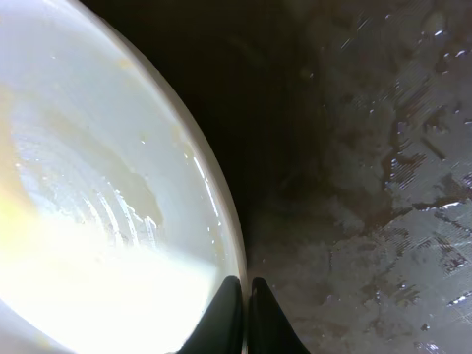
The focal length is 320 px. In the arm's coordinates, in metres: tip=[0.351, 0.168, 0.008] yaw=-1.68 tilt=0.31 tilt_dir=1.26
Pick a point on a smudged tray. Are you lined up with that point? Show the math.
Smudged tray: pixel (404, 197)
Going straight down, the gripper lands at: (255, 266)
Offset right in the image: about 0.041 m
Offset up in the image: about 0.032 m
Image right, in the arm's axes = (cos(yaw), sin(yaw)) = (cos(-1.68), sin(-1.68)) = (-0.109, -0.994)
Image up, in the arm's axes = (-sin(yaw), cos(yaw)) = (0.994, -0.109)
Move = offset right * image right + offset up * image up = 0.041 * (-0.109, -0.994) + 0.032 * (0.994, -0.109) = (0.027, -0.044) m
New position = tip + move = (0.351, 0.168) + (0.027, -0.044) = (0.378, 0.124) m
Distance to move = sqrt(0.027^2 + (-0.044)^2) = 0.052 m
Lined up (within 0.02 m)? 0.052 >= 0.02, so no
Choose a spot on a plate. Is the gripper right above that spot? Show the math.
Plate: pixel (61, 197)
Going straight down, the gripper lands at: (255, 266)
Offset right in the image: about -0.076 m
Offset up in the image: about 0.015 m
Image right, in the arm's axes = (cos(yaw), sin(yaw)) = (cos(-1.68), sin(-1.68)) = (-0.109, -0.994)
Image up, in the arm's axes = (-sin(yaw), cos(yaw)) = (0.994, -0.109)
Move = offset right * image right + offset up * image up = -0.076 * (-0.109, -0.994) + 0.015 * (0.994, -0.109) = (0.023, 0.074) m
New position = tip + move = (0.351, 0.168) + (0.023, 0.074) = (0.374, 0.242) m
Distance to move = sqrt(0.023^2 + 0.074^2) = 0.077 m
Lined up (within 0.02 m)? 0.077 >= 0.02, so no
